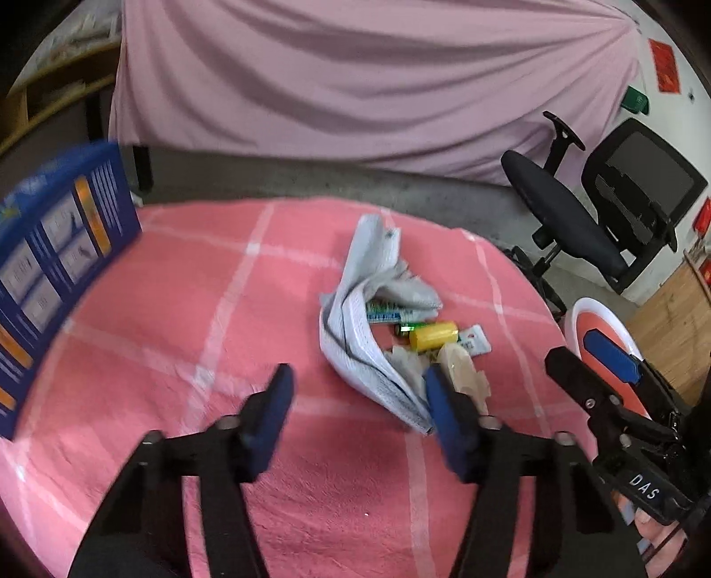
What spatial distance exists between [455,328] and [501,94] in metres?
0.945

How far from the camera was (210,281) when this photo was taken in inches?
5.91

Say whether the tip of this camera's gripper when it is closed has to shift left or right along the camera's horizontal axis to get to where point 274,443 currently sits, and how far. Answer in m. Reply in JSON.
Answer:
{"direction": "left", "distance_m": 0.028}

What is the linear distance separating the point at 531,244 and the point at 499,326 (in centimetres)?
136.2

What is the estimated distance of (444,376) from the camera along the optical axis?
10.1 centimetres

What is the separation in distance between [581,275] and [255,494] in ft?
6.912

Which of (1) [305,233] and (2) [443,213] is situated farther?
(2) [443,213]

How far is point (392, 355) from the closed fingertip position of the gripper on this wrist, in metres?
0.036

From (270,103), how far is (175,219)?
734 mm

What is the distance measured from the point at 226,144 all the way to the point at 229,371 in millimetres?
910

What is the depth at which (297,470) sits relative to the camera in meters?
0.098

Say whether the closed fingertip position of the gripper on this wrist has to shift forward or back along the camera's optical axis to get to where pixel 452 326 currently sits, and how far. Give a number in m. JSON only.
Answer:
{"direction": "forward", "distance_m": 0.036}

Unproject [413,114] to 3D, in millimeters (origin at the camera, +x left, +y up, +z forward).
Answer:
(-184, 594, 714)

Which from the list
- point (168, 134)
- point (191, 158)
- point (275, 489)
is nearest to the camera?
point (275, 489)

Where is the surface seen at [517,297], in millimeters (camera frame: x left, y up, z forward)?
(-161, 2, 238)

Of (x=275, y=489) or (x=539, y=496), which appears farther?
(x=275, y=489)

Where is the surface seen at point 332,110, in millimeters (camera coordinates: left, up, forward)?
(75, 588, 696)

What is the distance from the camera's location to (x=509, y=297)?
0.233m

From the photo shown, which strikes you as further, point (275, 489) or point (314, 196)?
point (314, 196)

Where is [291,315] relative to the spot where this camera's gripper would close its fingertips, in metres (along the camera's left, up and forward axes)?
(0.037, 0.026, 0.024)

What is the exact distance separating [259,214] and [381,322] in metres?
0.129

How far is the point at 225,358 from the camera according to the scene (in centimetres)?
12.3

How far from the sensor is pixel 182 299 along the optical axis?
13.5cm

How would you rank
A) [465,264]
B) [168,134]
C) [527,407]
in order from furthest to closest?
[168,134], [465,264], [527,407]

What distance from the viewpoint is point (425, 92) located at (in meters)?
0.655

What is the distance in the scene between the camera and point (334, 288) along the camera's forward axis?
178 mm

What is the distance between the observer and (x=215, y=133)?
69.3cm
